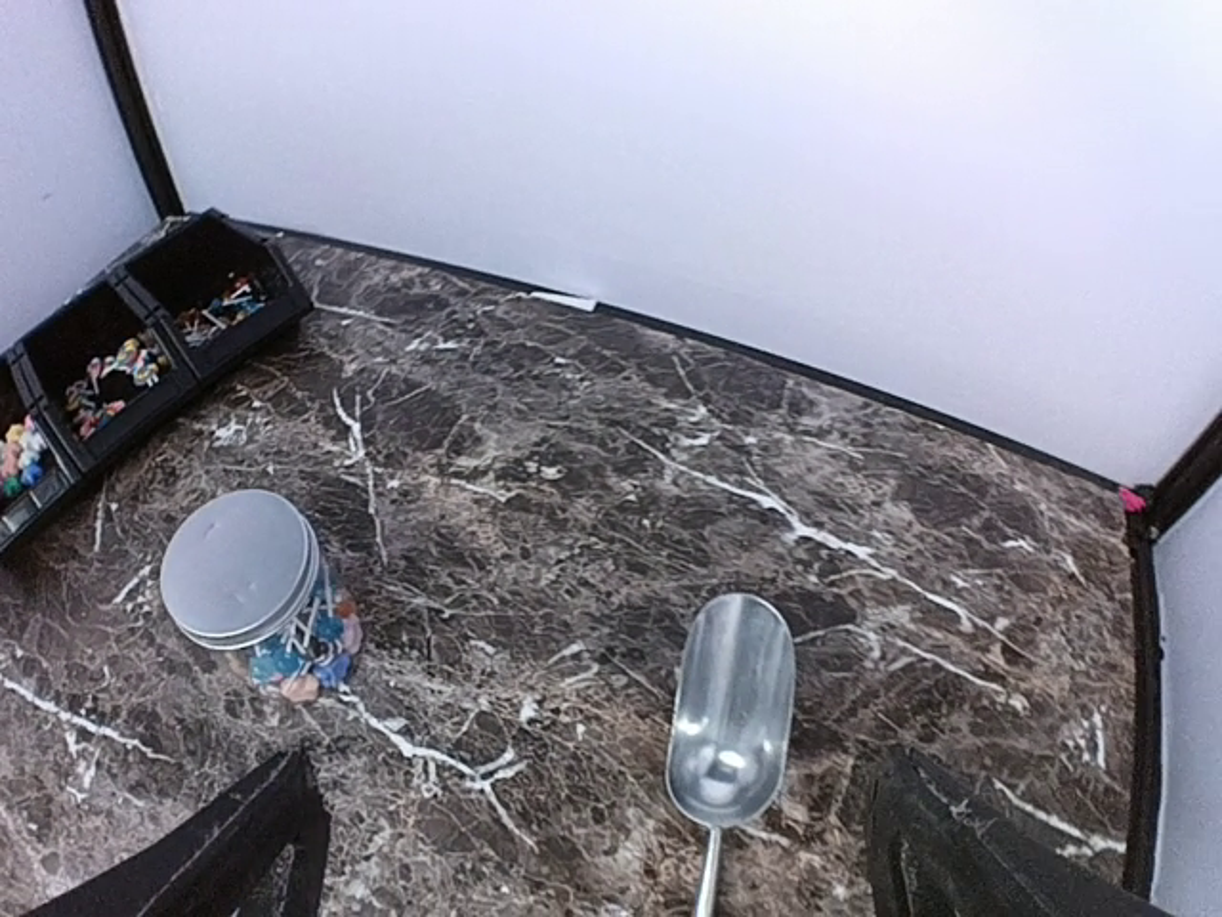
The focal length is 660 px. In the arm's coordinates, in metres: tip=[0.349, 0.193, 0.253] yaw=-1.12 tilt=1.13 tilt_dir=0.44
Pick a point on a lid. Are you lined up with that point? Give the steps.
Lid: at (239, 564)
Spot straight below the gripper: (584, 874)
Gap right in the picture ≈ -0.167 m
Gap up in the picture ≈ 0.120 m
Picture right, in the arm's axes = (cos(yaw), sin(yaw)) = (cos(-1.12), sin(-1.12)) = (0.436, -0.900)
Picture up, in the arm's axes = (-sin(yaw), cos(yaw)) = (0.900, 0.436)
Move = gap right × picture right + gap up × picture up = -0.167 × (0.436, -0.900) + 0.120 × (0.900, 0.436) = (0.035, 0.203) m
Goal = tip + move = (0.349, 0.193) + (0.035, 0.203) = (0.384, 0.396) m
Length of the move = √(0.035² + 0.203²) = 0.206 m
Lined up (within 0.02 m)? 0.206 ≥ 0.02, so no
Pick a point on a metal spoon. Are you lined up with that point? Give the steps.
Metal spoon: at (736, 679)
Spot straight below the gripper: (584, 874)
Gap right in the picture ≈ 0.071 m
Gap up in the picture ≈ 0.087 m
Picture right, in the arm's axes = (cos(yaw), sin(yaw)) = (cos(-1.12), sin(-1.12)) = (0.436, -0.900)
Picture up, in the arm's axes = (-sin(yaw), cos(yaw)) = (0.900, 0.436)
Move = gap right × picture right + gap up × picture up = 0.071 × (0.436, -0.900) + 0.087 × (0.900, 0.436) = (0.109, -0.026) m
Goal = tip + move = (0.349, 0.193) + (0.109, -0.026) = (0.458, 0.167) m
Length of the move = √(0.109² + (-0.026)²) = 0.112 m
Lined up (within 0.02 m)? 0.112 ≥ 0.02, so no
